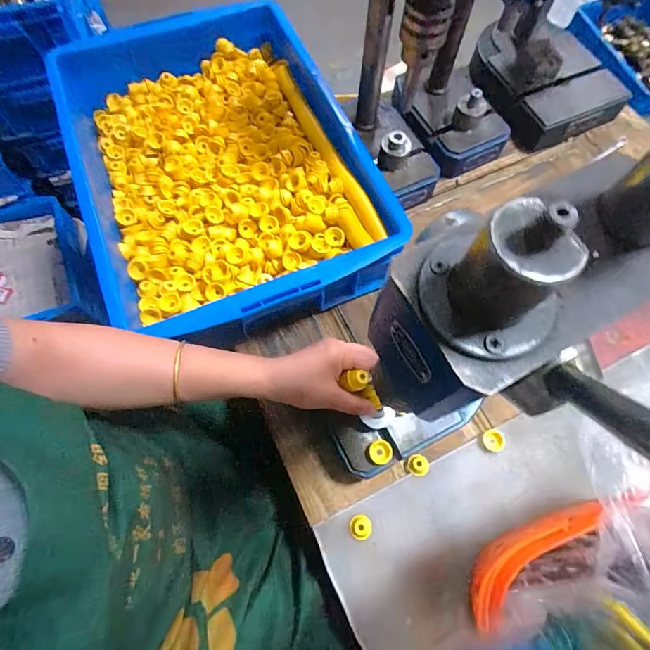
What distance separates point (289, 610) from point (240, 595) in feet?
0.196

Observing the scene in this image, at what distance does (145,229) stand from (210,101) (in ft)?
0.757

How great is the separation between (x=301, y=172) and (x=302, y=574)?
0.508 meters

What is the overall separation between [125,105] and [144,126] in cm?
5.8

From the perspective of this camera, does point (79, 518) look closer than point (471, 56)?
Yes

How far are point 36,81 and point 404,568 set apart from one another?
105.0 centimetres

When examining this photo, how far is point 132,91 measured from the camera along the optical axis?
2.010 ft

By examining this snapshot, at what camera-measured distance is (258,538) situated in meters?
0.491

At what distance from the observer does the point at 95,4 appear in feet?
3.522

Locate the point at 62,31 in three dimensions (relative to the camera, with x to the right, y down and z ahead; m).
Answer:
(-0.460, -0.514, 0.686)

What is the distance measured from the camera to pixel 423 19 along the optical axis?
37.9 cm

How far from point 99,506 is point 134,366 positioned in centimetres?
11.2

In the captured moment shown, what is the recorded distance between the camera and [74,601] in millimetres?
253

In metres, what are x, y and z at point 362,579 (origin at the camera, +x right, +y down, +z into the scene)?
(0.042, 0.284, 0.443)

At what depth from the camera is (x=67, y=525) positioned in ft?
0.877

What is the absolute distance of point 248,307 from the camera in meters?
0.426

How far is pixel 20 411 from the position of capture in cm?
27.1

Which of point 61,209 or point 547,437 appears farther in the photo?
point 61,209

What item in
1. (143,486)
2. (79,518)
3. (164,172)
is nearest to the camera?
(79,518)

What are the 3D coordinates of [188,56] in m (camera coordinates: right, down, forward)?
(-0.219, -0.431, 0.628)

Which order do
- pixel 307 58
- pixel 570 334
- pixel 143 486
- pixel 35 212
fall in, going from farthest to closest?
pixel 35 212
pixel 307 58
pixel 143 486
pixel 570 334

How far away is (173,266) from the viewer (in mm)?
490

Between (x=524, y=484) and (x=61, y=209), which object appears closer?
(x=524, y=484)
